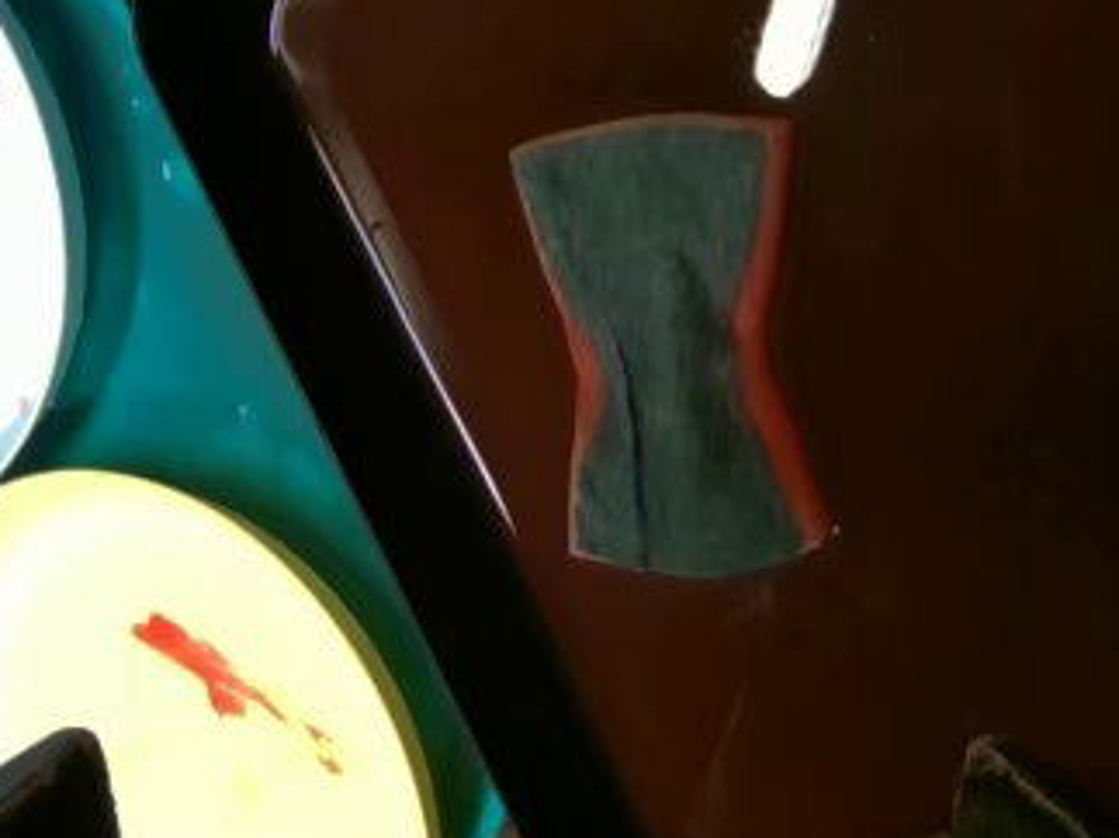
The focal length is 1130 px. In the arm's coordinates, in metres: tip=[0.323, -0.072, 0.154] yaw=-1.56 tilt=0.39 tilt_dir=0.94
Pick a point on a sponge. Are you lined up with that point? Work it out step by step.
Sponge: pixel (666, 344)
Spot straight below the gripper: (747, 431)
Gap right in the image ≈ -0.017 m
Gap up in the image ≈ 0.016 m
Image right, in the arm's axes = (cos(yaw), sin(yaw)) = (cos(-1.56), sin(-1.56)) = (0.011, -1.000)
Image up, in the arm's axes = (-sin(yaw), cos(yaw)) = (1.000, 0.011)
Move = gap right * image right + gap up * image up = -0.017 * (0.011, -1.000) + 0.016 * (1.000, 0.011) = (0.016, 0.017) m
Target = tip + move = (0.323, -0.072) + (0.016, 0.017) = (0.339, -0.055) m
Length of the move = sqrt(0.016^2 + 0.017^2) = 0.023 m
Lined up (within 0.02 m)? 0.023 >= 0.02, so no
